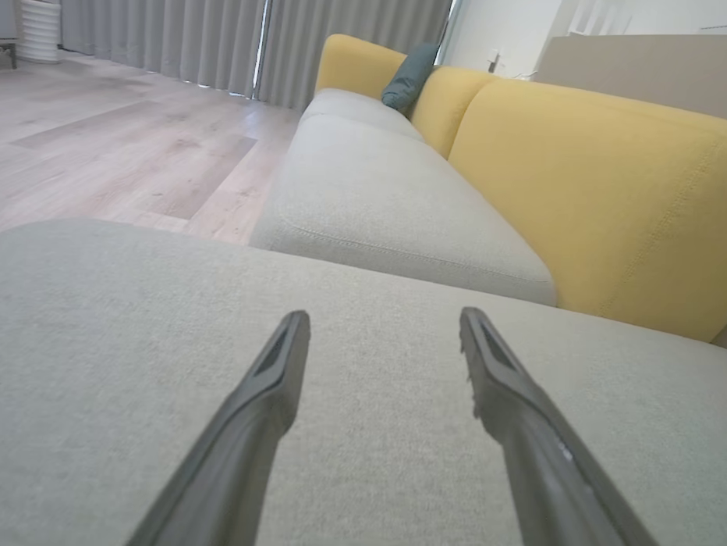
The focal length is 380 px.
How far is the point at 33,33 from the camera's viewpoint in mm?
2431

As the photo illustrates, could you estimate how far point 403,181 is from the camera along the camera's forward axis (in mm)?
848

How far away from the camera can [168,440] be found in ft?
0.684

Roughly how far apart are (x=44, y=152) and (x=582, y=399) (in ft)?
5.852

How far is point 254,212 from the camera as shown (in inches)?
55.40

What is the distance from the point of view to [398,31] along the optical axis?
3267 mm

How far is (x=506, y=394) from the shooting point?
7.4 cm

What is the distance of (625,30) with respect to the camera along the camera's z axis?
60.65 inches

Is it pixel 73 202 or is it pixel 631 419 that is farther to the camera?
pixel 73 202

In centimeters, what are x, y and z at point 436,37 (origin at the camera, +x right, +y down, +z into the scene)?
(62.9, -203.0, 328.7)

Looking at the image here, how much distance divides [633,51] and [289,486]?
1.478 meters

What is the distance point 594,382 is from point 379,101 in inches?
91.47

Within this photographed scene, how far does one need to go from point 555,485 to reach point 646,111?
87.9cm

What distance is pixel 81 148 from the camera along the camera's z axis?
150.1 cm

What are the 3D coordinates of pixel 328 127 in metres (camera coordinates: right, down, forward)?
(-0.113, -0.465, 1.245)

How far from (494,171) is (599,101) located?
1.164 feet

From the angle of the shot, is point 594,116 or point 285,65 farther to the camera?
point 285,65

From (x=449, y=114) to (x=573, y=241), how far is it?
1.118 m

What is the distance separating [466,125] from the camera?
146.2 cm

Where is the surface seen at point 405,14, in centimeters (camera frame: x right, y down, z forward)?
(35.0, -216.4, 320.8)

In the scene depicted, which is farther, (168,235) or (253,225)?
(253,225)

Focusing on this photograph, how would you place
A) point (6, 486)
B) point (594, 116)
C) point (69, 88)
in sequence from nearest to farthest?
point (6, 486) → point (594, 116) → point (69, 88)

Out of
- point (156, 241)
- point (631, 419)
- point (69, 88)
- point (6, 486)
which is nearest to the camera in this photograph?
point (6, 486)
